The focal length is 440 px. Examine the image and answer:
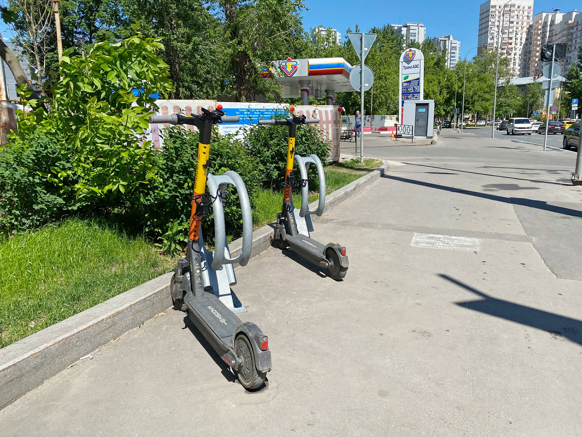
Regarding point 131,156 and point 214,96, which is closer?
point 131,156

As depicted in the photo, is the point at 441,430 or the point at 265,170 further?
the point at 265,170

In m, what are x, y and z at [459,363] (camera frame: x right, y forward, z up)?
(1.25, 3.29, -1.07)

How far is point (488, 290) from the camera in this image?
4680 millimetres

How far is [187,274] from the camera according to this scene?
390 centimetres

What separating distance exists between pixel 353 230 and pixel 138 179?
3513 millimetres

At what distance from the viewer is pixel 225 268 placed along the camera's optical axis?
4133mm

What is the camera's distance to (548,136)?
4075cm

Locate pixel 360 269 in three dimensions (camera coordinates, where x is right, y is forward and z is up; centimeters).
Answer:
(83, 531, -61)

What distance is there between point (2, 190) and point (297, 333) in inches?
149

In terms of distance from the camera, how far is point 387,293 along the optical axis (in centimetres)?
461

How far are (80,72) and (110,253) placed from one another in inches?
79.3

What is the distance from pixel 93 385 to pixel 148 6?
1945cm

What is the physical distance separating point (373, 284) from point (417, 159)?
15.1 metres

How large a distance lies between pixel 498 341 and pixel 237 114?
8.55 metres

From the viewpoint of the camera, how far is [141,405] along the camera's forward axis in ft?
9.14

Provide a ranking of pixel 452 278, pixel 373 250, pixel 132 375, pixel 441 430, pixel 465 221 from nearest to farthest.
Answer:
pixel 441 430
pixel 132 375
pixel 452 278
pixel 373 250
pixel 465 221

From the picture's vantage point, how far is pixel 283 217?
18.9 feet

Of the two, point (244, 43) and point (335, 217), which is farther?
point (244, 43)

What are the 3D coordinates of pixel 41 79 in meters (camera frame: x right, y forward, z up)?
(-10.99, 19.56, 6.08)

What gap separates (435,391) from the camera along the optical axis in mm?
2949

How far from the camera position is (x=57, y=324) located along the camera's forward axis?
11.0 feet

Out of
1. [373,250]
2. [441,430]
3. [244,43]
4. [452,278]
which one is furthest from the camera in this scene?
[244,43]
